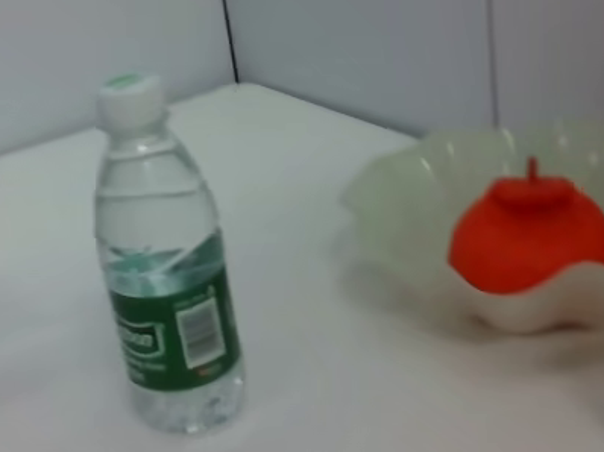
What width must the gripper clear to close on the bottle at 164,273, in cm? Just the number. 5.9
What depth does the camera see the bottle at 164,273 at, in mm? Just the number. 421
